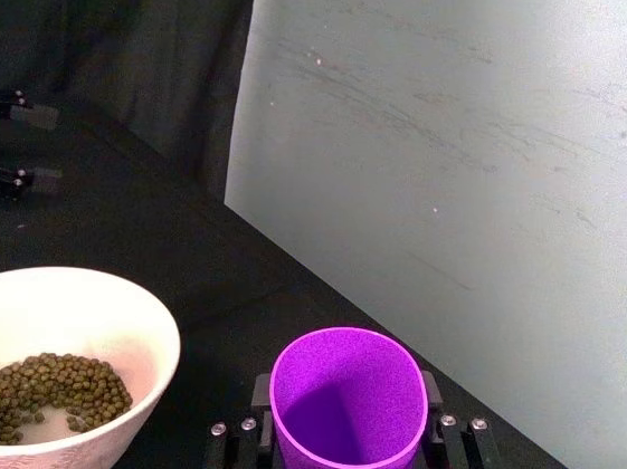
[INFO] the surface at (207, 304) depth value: 42 centimetres
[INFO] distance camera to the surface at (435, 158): 71 centimetres
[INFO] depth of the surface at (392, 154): 75 centimetres
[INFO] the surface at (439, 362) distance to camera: 78 centimetres
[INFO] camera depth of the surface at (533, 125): 61 centimetres
